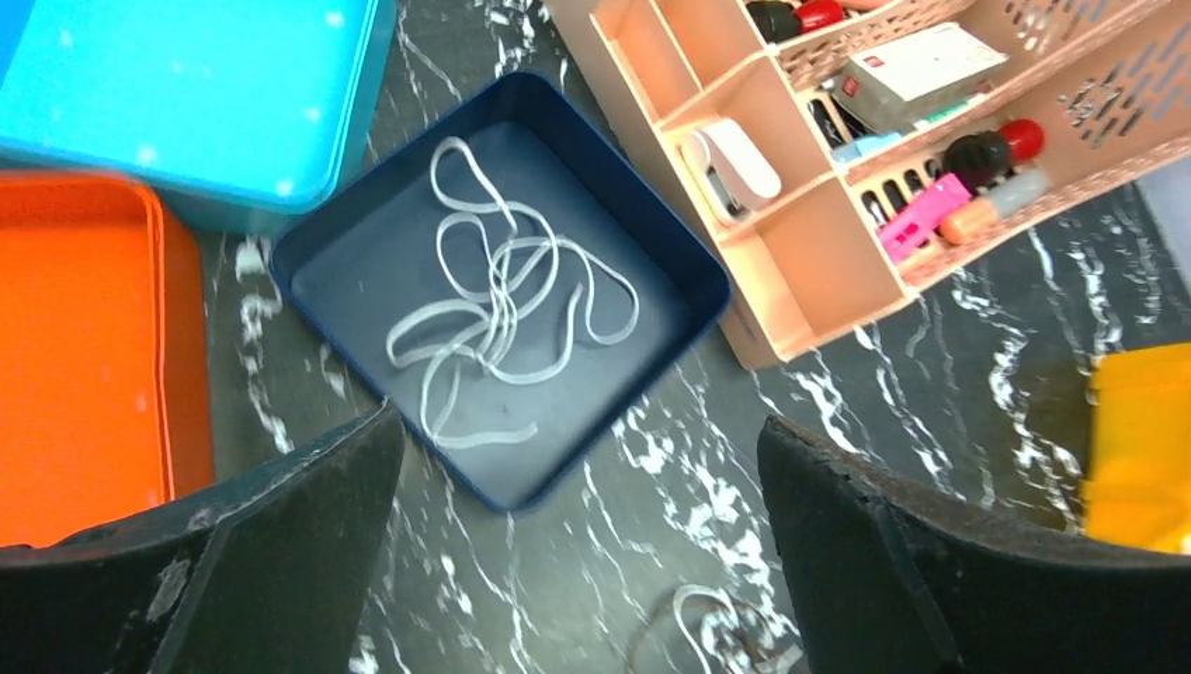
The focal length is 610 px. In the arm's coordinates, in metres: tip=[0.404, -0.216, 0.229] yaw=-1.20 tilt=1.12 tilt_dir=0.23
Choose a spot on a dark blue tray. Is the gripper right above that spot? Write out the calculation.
Dark blue tray: pixel (357, 273)
Where the gripper would land: (475, 449)
Error right in the image: about -0.071 m
Error up in the image: about 0.098 m
Image right, in the arm's axes = (cos(yaw), sin(yaw)) = (cos(-1.20), sin(-1.20)) = (0.362, -0.932)
Image up, in the arm's axes = (-sin(yaw), cos(yaw)) = (0.932, 0.362)
Move = error right * image right + error up * image up = -0.071 * (0.362, -0.932) + 0.098 * (0.932, 0.362) = (0.066, 0.102) m
Goal = tip + move = (0.404, -0.216) + (0.066, 0.102) = (0.470, -0.114) m
Length of the move = sqrt(0.066^2 + 0.102^2) = 0.121 m
Lined up (within 0.02 m)? 0.121 >= 0.02, so no
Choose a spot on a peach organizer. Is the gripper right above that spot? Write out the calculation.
Peach organizer: pixel (680, 66)
Where the gripper would land: (475, 449)
Error right in the image: about 0.106 m
Error up in the image: about 0.228 m
Image right, in the arm's axes = (cos(yaw), sin(yaw)) = (cos(-1.20), sin(-1.20)) = (0.362, -0.932)
Image up, in the arm's axes = (-sin(yaw), cos(yaw)) = (0.932, 0.362)
Move = error right * image right + error up * image up = 0.106 * (0.362, -0.932) + 0.228 * (0.932, 0.362) = (0.251, -0.016) m
Goal = tip + move = (0.404, -0.216) + (0.251, -0.016) = (0.655, -0.232) m
Length of the move = sqrt(0.251^2 + (-0.016)^2) = 0.252 m
Lined up (within 0.02 m)? 0.252 >= 0.02, so no
